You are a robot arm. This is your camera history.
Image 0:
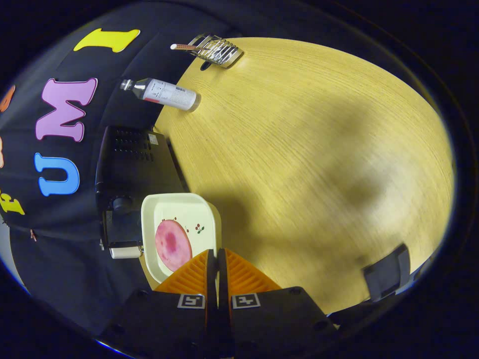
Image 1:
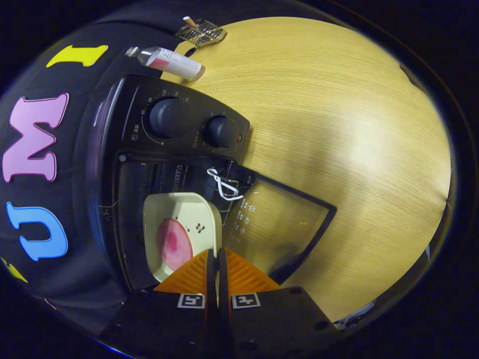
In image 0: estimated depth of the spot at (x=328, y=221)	6.4 inches
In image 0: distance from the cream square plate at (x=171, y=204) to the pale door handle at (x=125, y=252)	25.1 inches
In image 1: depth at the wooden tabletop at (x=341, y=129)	6.8 inches
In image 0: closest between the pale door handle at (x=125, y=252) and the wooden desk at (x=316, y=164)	the wooden desk
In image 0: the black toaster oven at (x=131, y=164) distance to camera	10.4 inches
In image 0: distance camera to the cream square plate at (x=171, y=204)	7.8 inches
